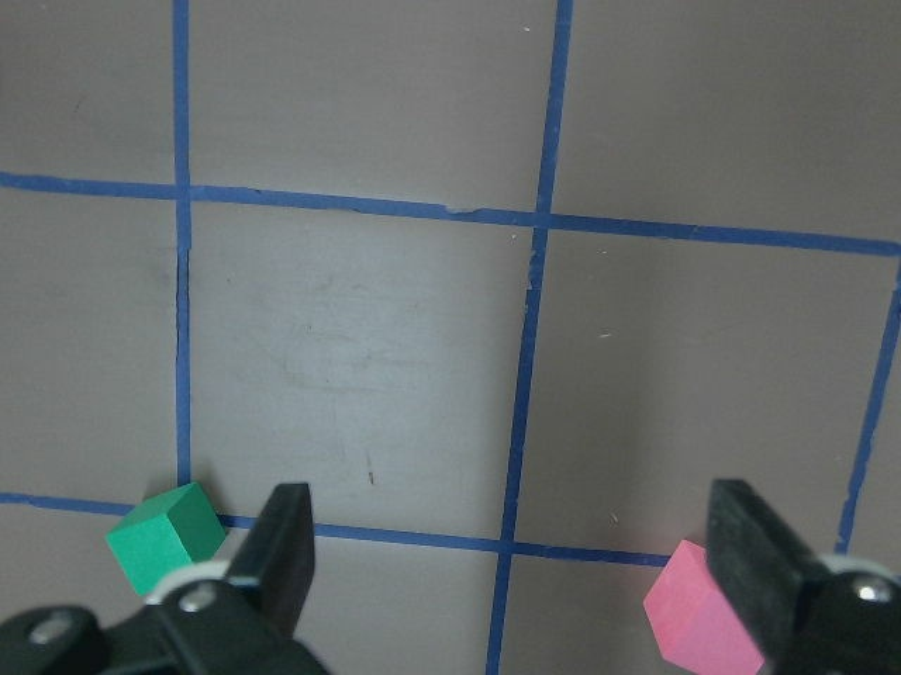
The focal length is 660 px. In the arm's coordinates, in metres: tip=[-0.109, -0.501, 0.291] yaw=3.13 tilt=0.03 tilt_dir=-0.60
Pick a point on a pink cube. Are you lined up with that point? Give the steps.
Pink cube: pixel (698, 632)
Going straight down, the gripper lands at: (498, 312)
Offset right in the image ≈ 0.123 m
Offset up in the image ≈ -0.192 m
Image right, in the arm's axes = (cos(yaw), sin(yaw)) = (cos(3.13), sin(3.13)) = (-1.000, 0.012)
Image up, in the arm's axes = (-sin(yaw), cos(yaw)) = (-0.012, -1.000)
Move = offset right × image right + offset up × image up = 0.123 × (-1.000, 0.012) + (-0.192) × (-0.012, -1.000) = (-0.121, 0.193) m
Target = tip + move = (-0.109, -0.501) + (-0.121, 0.193) = (-0.230, -0.308) m
Length of the move = √((-0.121)² + 0.193²) = 0.228 m
Lined up (within 0.02 m)? 0.228 ≥ 0.02, so no
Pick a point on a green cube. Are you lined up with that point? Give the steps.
Green cube: pixel (173, 530)
Going straight down, the gripper lands at: (498, 312)
Offset right in the image ≈ -0.209 m
Offset up in the image ≈ -0.133 m
Image right, in the arm's axes = (cos(yaw), sin(yaw)) = (cos(3.13), sin(3.13)) = (-1.000, 0.012)
Image up, in the arm's axes = (-sin(yaw), cos(yaw)) = (-0.012, -1.000)
Move = offset right × image right + offset up × image up = -0.209 × (-1.000, 0.012) + (-0.133) × (-0.012, -1.000) = (0.211, 0.130) m
Target = tip + move = (-0.109, -0.501) + (0.211, 0.130) = (0.102, -0.371) m
Length of the move = √(0.211² + 0.130²) = 0.248 m
Lined up (within 0.02 m)? 0.248 ≥ 0.02, so no
